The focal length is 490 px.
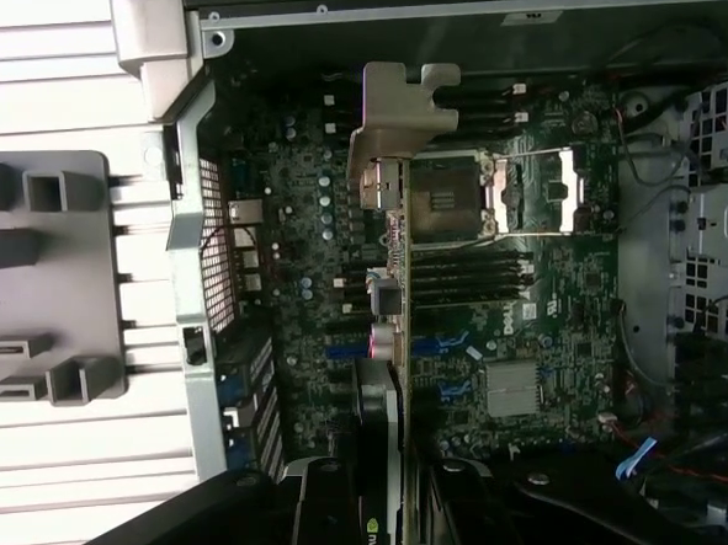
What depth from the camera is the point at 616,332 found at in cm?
40.3

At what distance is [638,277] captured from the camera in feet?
1.356

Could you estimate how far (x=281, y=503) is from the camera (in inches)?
3.86

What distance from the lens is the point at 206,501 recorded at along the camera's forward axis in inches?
3.49

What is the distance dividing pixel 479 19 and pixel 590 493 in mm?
236

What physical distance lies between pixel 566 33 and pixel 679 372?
0.842ft

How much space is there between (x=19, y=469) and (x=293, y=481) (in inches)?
17.73

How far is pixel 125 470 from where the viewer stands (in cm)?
42.5

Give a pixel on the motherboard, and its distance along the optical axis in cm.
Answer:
(533, 314), 39.9 cm

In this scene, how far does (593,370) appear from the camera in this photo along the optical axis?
0.407 m

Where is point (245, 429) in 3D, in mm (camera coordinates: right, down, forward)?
(-72, 96, 292)

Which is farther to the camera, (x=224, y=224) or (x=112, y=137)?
(x=112, y=137)

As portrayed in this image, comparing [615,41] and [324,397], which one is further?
[324,397]

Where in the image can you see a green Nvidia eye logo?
[372,525]

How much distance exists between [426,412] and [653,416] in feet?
0.633

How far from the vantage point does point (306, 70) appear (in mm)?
333

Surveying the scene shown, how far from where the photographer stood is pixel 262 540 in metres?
0.094

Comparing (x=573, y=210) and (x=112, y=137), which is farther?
(x=112, y=137)

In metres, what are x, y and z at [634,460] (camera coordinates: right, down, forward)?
(0.182, 0.127, 0.319)
